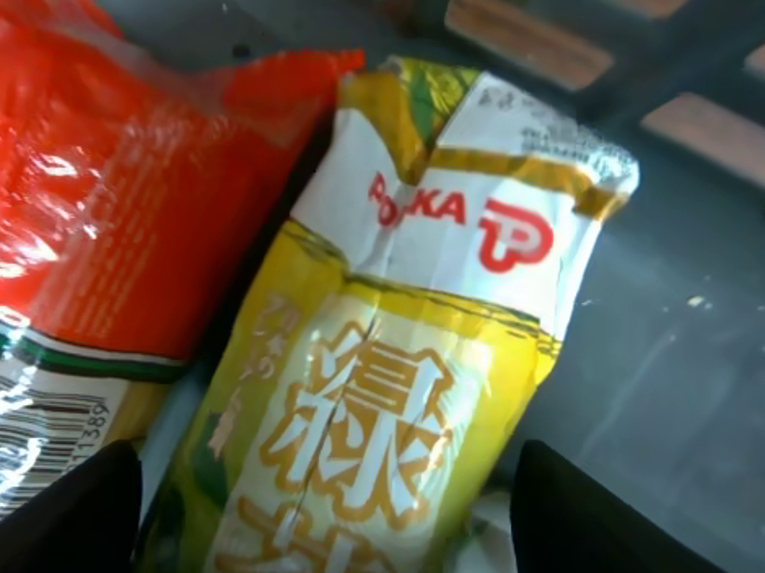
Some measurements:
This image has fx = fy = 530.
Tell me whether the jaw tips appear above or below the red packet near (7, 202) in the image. below
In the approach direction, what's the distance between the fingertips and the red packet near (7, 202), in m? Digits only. 0.008
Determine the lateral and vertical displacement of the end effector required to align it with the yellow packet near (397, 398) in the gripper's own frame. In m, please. right by 0.011, up by 0.031
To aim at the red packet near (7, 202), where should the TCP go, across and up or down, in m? left by 0.048, up by 0.048
